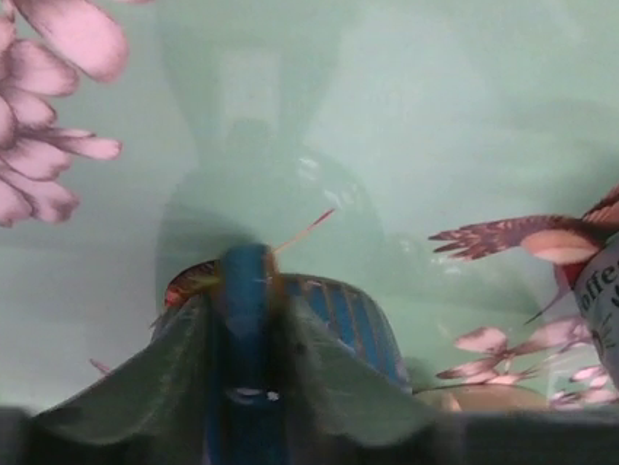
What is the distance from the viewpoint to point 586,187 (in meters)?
0.148

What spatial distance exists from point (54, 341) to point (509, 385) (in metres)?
0.187

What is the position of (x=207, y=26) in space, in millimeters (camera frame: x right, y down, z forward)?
(-19, -38, 105)

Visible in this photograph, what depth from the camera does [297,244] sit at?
0.160 metres

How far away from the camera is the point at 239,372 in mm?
138

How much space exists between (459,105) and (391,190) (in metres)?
0.029

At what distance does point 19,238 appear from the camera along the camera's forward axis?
0.498ft

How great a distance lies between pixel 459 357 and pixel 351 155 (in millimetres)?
122

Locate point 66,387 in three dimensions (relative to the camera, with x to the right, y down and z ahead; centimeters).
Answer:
(-10.4, 6.6, 23.3)

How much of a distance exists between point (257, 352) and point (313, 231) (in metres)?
0.037

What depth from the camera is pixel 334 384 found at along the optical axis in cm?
8.8

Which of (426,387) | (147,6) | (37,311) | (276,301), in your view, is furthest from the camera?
(426,387)

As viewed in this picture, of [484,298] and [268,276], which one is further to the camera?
[484,298]

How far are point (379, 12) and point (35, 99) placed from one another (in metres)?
0.072

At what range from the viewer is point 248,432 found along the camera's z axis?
0.135 meters

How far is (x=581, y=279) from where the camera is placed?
0.586 ft

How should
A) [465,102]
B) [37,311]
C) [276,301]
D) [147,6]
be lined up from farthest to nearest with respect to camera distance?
[37,311] → [276,301] → [465,102] → [147,6]

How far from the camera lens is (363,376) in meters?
0.091

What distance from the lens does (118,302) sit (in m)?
0.181

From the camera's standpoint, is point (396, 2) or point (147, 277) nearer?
point (396, 2)

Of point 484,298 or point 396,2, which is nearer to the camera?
point 396,2

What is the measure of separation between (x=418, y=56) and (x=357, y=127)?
0.021m

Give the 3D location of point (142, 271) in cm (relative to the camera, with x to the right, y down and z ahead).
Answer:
(-5.0, 1.2, 16.7)
